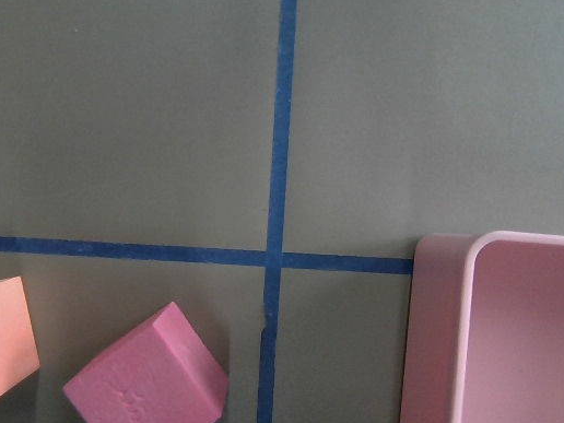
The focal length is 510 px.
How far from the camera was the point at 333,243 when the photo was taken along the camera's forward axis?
311 millimetres

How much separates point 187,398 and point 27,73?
0.718 ft

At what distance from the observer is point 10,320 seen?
0.29m

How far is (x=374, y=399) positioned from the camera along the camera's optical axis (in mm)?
315

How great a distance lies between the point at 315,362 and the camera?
31.4cm

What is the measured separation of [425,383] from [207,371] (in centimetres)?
12.3

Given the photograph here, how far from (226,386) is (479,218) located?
0.18 m

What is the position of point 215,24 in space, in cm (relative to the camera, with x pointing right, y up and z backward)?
(-4.0, 11.4, -30.6)

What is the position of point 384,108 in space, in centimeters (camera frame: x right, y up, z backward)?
(6.1, 6.2, -30.7)

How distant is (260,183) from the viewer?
31.0 cm

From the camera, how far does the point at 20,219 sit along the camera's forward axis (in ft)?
1.02

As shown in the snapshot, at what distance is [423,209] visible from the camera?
30.9cm

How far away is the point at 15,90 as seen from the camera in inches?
12.18

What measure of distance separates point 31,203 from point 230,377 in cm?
16.6

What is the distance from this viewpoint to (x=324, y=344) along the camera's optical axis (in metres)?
0.31

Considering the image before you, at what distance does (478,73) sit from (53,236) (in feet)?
0.91

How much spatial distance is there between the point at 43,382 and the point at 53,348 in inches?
0.92

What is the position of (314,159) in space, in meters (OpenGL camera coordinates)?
(0.020, 0.032, -0.309)
